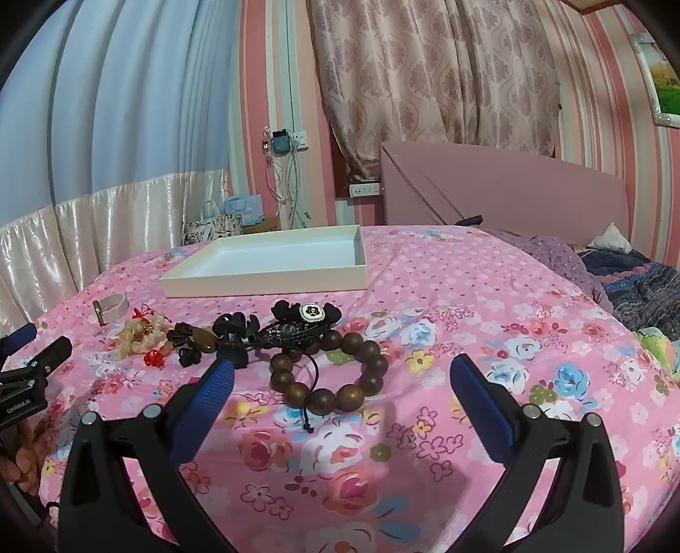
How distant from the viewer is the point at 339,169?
1197 millimetres

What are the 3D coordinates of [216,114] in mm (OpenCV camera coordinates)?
(-620, -821, 1007)

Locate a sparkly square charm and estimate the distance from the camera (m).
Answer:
(312, 312), 0.232 m

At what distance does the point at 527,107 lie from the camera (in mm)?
944

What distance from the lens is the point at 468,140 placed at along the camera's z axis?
3.592ft

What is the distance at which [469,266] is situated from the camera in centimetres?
37.4

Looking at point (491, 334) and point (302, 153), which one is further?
point (302, 153)

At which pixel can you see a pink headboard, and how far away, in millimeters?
(510, 187), 1079 millimeters

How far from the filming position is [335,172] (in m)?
1.205

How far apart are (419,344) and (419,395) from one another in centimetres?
6.3

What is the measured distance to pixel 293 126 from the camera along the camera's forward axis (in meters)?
1.112

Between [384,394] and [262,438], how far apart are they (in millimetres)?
93

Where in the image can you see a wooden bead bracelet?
[329,368]

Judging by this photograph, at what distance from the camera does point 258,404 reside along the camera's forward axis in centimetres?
17.5

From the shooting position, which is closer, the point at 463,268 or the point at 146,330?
the point at 146,330

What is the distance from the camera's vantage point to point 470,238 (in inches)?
20.45

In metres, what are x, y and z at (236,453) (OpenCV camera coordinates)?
(-0.067, 0.112, 0.132)

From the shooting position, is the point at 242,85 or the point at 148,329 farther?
the point at 242,85

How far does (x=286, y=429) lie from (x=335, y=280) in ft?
0.703

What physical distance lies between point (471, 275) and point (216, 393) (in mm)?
354
